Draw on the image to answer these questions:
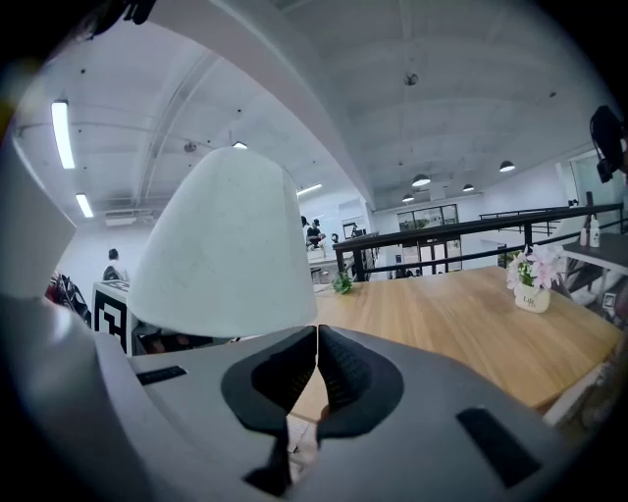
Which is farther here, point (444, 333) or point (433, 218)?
point (433, 218)

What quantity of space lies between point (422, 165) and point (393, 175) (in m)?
1.203

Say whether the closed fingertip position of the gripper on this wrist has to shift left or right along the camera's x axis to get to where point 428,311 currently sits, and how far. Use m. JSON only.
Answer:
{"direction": "right", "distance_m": 0.430}

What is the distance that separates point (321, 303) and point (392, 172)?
628.3 cm

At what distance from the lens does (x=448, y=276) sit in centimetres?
70.0

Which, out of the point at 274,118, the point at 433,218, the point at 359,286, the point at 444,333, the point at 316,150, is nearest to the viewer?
the point at 444,333

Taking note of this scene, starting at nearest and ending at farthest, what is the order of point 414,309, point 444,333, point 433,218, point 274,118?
point 444,333, point 414,309, point 274,118, point 433,218

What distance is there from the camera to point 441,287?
60.0 cm

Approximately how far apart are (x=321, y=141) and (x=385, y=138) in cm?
331.2

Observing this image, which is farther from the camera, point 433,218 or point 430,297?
point 433,218

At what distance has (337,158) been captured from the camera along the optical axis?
2.020 meters

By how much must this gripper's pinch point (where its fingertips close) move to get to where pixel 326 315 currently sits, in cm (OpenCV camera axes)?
(5.4, 23.7, 52.7)

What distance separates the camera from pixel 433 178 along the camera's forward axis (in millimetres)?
5143

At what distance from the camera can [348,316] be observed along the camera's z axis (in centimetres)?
58.5

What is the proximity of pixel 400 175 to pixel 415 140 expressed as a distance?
77.93 inches

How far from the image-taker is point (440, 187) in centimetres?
520.3

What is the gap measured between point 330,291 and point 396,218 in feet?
21.881

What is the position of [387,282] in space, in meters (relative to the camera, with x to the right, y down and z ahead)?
(0.453, 0.205, 0.881)

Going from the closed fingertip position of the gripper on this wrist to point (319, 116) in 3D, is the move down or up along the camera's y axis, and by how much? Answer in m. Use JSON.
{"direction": "up", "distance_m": 1.381}

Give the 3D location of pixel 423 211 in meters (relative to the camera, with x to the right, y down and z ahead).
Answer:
(4.925, -1.813, 5.820)

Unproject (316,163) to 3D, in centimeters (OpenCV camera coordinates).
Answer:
(2.0, -304.7, 471.9)

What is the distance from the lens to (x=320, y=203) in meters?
5.913

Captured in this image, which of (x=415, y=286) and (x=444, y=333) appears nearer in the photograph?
(x=444, y=333)

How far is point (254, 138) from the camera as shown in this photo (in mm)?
2982

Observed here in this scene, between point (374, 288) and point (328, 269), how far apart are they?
1.497 metres

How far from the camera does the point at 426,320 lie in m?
0.414

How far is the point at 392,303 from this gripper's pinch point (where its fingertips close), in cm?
63.6
